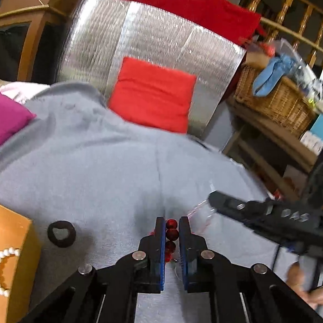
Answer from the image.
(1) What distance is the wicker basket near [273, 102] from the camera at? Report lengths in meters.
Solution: I'd say 0.594 meters.
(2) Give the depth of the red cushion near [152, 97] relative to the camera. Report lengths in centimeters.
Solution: I'd say 77.2 centimeters.
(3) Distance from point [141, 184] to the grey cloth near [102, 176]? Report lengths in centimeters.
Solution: About 8.5 centimeters, straight-line.
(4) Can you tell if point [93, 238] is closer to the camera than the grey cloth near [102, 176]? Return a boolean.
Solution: True
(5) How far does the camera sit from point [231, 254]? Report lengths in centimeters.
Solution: Around 27.2 centimeters.
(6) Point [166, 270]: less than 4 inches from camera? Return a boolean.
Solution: False
